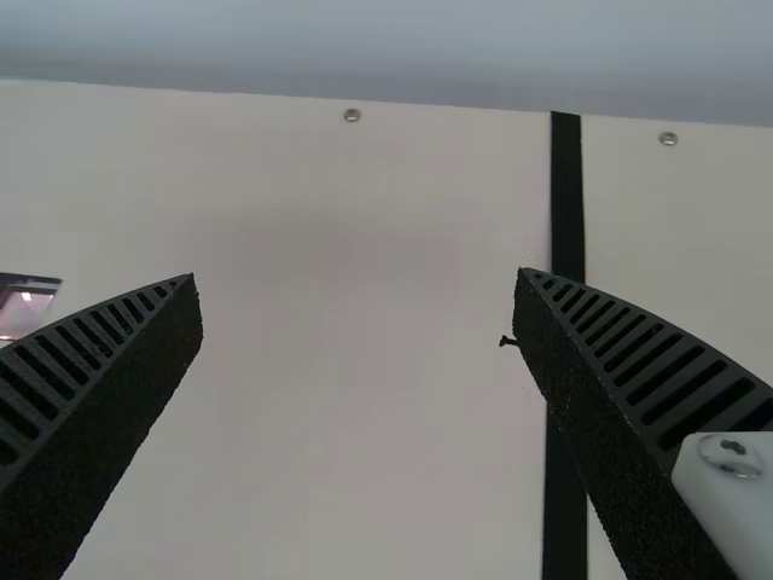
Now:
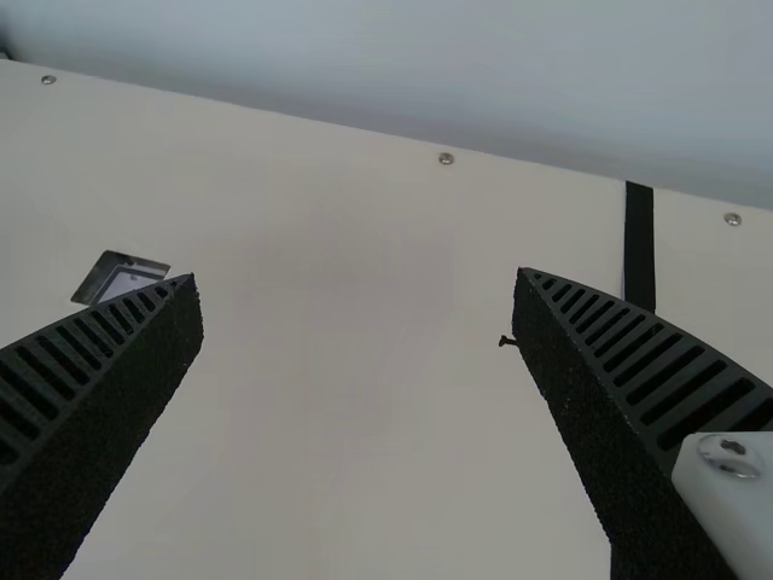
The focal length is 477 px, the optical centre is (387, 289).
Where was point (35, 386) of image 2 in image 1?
on the gripper
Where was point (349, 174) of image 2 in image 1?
[249, 148]
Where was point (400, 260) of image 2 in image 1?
[307, 237]
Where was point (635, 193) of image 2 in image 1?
[561, 124]
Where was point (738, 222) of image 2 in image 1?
[674, 142]
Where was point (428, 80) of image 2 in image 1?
[321, 28]
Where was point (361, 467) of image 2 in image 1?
[277, 468]
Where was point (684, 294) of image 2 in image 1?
[615, 232]
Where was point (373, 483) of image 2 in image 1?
[291, 484]
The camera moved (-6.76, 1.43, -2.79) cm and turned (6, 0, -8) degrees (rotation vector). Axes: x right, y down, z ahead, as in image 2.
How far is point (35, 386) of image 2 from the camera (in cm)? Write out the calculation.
In image 1: it moves with the camera, so can't triangulate
Estimated depth ≈ 7.5 cm
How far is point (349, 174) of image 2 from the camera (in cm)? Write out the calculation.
In image 1: (249, 148)
Lens distortion: small
Without the rotation = (249, 148) rotated by (-6, 0, 8) degrees = (270, 184)
Shift in x = 270 - 349 = -79 px
Pixels from centre = 270 - 387 = -117 px
Depth = (focal length · move right - pixels from centre · move ahead) / shift = (477 · (-6.76) - (-117) · (-2.79)) / (-79) = (-3224.52 - 326.43) / (-79) = -3550.95 / (-79) = 44.9 cm
